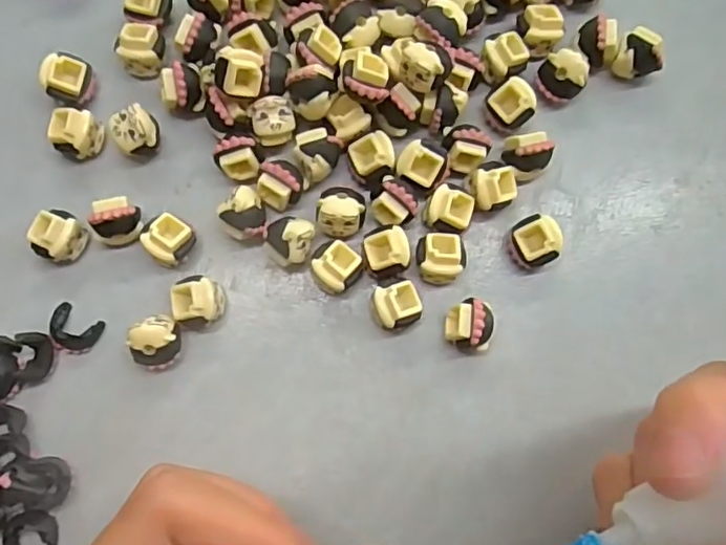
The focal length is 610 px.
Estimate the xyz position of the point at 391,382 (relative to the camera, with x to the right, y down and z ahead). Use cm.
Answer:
(1.0, 3.6, 20.3)

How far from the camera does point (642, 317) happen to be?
209 millimetres

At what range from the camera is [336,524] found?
0.637ft

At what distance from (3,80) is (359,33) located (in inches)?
5.04

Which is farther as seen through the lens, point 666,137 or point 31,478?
point 666,137

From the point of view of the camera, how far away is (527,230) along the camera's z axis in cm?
19.9

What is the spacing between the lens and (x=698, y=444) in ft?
0.40

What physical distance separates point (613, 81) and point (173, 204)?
0.16 meters

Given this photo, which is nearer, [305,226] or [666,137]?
[305,226]

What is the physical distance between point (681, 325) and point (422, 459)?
0.10 m

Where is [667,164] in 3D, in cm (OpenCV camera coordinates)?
(10.8, -3.9, 21.8)

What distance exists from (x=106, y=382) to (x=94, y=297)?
29 mm

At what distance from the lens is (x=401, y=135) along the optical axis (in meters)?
0.21

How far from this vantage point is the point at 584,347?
20.6 cm

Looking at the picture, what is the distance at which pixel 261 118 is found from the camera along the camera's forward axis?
0.20 meters

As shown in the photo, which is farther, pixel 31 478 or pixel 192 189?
pixel 192 189

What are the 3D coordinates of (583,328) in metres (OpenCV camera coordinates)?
(0.075, 0.019, 0.207)

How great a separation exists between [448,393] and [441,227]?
55 mm

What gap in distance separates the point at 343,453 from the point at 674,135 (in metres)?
0.16

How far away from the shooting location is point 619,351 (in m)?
0.21

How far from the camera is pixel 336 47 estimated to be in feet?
0.68
